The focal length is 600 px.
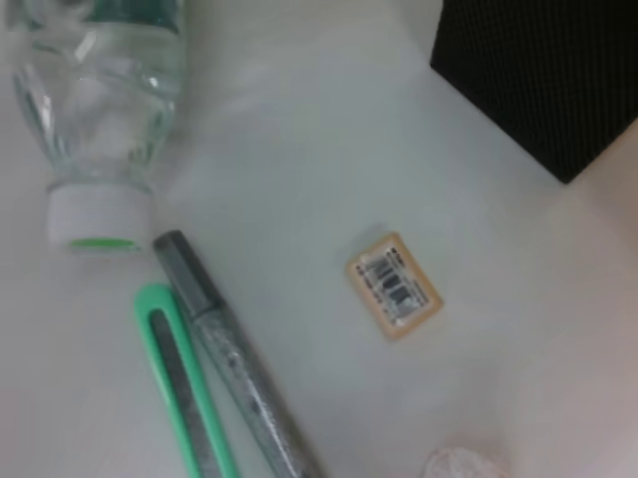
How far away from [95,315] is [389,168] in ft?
0.40

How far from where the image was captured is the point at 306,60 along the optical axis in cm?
24.3

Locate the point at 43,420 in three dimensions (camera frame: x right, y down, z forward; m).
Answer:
(-0.101, 0.065, 0.218)

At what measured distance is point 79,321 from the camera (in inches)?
8.88

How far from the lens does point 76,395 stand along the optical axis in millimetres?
219

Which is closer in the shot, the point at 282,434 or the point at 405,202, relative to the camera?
the point at 282,434

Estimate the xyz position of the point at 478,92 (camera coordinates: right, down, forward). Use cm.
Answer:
(5.6, -5.4, 22.0)

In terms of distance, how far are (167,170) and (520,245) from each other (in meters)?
0.14

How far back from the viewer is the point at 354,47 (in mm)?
243

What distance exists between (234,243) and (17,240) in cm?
8.4

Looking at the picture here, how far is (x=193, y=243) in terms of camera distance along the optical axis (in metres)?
0.23

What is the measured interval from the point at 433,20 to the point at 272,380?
154 mm

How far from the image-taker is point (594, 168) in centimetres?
22.6

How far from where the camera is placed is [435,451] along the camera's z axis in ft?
0.68

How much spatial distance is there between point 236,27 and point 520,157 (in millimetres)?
125

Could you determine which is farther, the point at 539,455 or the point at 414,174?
the point at 414,174

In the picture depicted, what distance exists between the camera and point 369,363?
215 millimetres

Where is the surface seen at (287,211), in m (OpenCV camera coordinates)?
(-0.015, -0.011, 0.230)

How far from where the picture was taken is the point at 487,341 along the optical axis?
214mm

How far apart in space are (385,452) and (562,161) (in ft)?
0.39

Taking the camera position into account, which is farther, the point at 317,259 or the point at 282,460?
the point at 317,259
